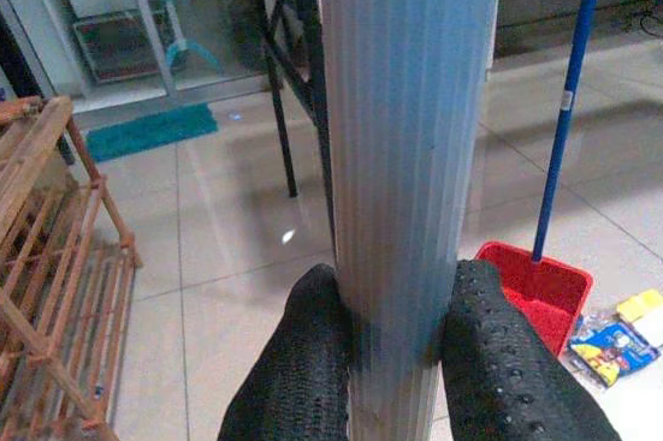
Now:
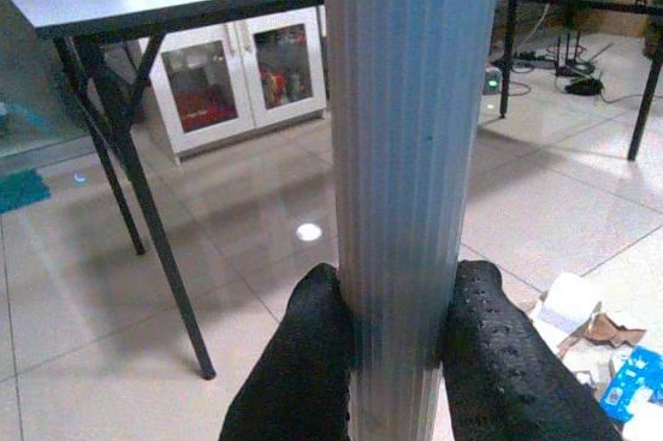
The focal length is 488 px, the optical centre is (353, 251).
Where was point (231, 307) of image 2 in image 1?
hidden
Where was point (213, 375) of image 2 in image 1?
hidden
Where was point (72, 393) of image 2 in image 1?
[226, 315]
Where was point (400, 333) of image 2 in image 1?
moved
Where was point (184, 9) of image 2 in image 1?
out of view
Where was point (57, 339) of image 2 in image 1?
[216, 263]
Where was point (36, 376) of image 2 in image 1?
[197, 294]
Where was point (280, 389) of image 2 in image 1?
on the gripper
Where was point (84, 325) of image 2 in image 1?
[240, 254]
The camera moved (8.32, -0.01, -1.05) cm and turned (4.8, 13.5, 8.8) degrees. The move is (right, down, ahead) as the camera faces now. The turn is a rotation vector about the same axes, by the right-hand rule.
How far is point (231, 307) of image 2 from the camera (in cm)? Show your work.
Same point in image 1: hidden, so can't triangulate
Estimated depth ≈ 123.1 cm
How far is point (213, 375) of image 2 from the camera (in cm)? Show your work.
Same point in image 1: hidden, so can't triangulate
Estimated depth ≈ 104.5 cm
